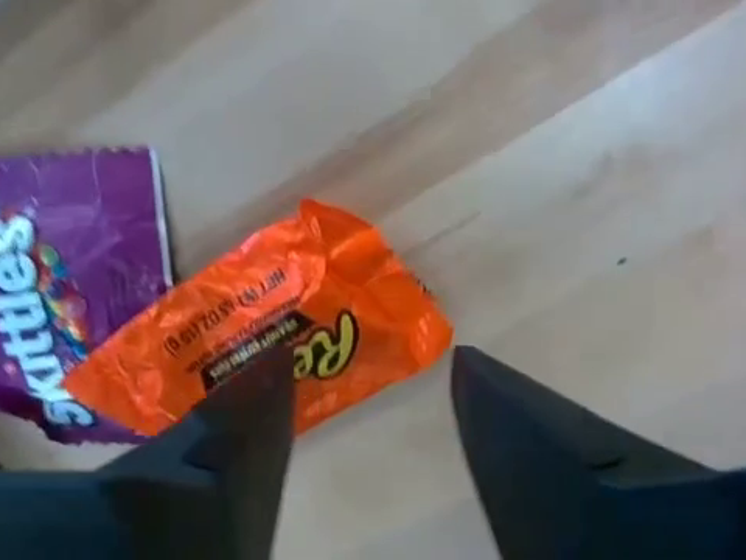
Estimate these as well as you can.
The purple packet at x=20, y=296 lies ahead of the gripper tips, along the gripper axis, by 1.7 centimetres.
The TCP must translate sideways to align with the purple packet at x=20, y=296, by 8.7 centimetres to the left.
